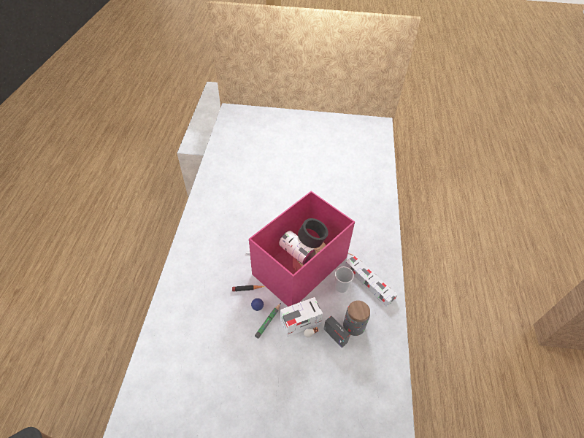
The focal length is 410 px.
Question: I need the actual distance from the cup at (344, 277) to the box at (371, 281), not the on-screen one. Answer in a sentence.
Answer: Going straight from the cup at (344, 277) to the box at (371, 281) covers 0.10 meters.

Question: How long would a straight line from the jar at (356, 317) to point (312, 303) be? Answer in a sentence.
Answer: The vector from the jar at (356, 317) to point (312, 303) has a length of 0.15 meters.

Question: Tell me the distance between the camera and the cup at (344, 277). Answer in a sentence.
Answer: The range from the camera to the cup at (344, 277) is 1.47 meters.

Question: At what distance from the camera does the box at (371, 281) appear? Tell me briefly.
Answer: The scene depth at the box at (371, 281) is 1.46 meters.

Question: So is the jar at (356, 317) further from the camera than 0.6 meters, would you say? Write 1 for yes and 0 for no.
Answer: 1

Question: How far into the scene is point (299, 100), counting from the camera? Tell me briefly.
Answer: Point (299, 100) sits 2.08 meters from the camera.

